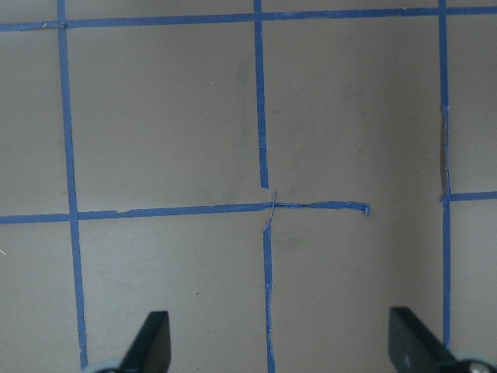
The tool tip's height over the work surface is 12.0 inches.
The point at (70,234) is 0.0 inches above the work surface.
